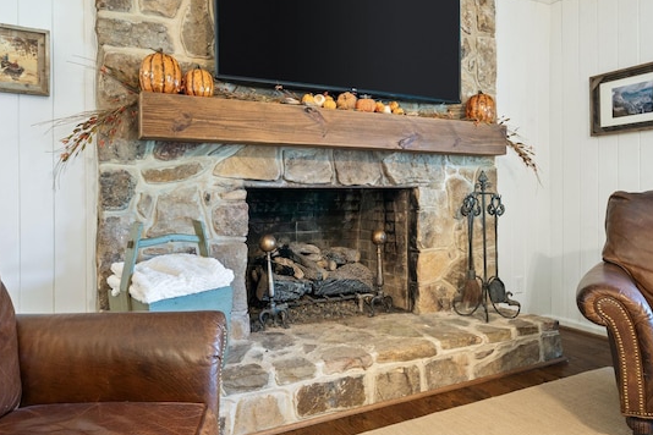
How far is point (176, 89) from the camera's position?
6.41ft

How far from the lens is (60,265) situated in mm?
1985

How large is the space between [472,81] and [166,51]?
1.96 metres

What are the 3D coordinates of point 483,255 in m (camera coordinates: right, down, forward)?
(1.03, 0.25, 2.92)

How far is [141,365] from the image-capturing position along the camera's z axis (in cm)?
114

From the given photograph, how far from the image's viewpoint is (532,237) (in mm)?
3383

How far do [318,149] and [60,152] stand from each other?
1.26 m

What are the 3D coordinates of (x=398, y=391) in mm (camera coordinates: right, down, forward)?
(338, 827, 2125)

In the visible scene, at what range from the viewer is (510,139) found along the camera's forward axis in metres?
3.27

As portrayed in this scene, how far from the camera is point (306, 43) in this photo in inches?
91.1

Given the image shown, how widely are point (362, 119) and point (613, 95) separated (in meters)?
1.91

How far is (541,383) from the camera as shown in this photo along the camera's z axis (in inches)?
91.6

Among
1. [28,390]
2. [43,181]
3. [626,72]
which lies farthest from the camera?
[626,72]

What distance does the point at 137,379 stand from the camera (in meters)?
1.13

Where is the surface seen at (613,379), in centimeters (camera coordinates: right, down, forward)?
(148, 84, 234)

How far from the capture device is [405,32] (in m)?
2.62

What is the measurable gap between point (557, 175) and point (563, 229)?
41 centimetres

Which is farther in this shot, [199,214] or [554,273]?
[554,273]

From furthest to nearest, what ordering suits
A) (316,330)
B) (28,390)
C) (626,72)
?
1. (626,72)
2. (316,330)
3. (28,390)

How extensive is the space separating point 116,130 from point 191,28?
625mm

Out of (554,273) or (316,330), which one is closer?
(316,330)

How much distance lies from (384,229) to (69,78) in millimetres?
2019

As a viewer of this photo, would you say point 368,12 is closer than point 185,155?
No
